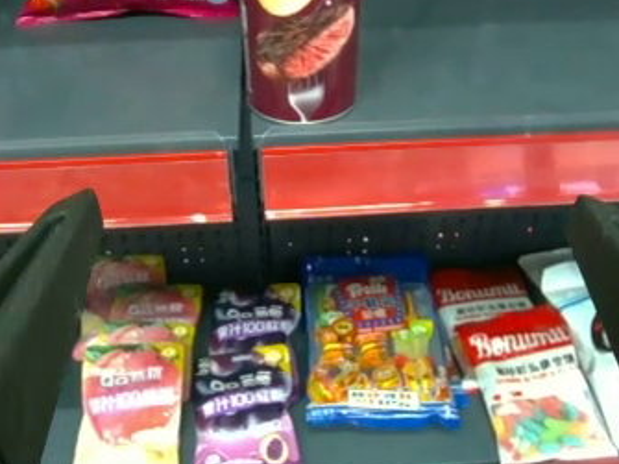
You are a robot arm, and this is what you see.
In terms of depth, which comes first from the camera: pixel (180,211) or pixel (292,446)?

Pixel (180,211)

Can you tell how far pixel (418,146) is from the camera, in cm?

32.2 cm

How far would I have to move to get from pixel (396,174) to pixel (279,104) in a straight line, in cm?

7.5 cm

